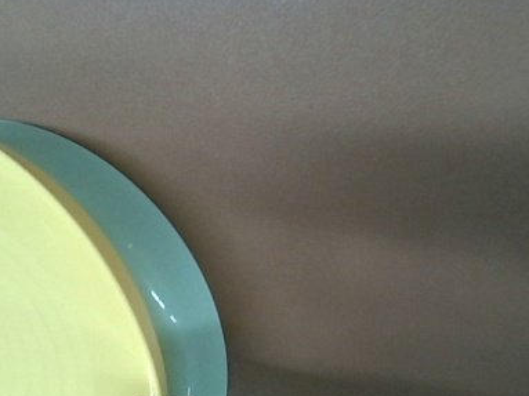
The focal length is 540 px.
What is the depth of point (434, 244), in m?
0.157
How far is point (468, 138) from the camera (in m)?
0.145
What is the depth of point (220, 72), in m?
0.160
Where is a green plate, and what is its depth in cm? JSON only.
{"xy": [173, 279], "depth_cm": 17.5}
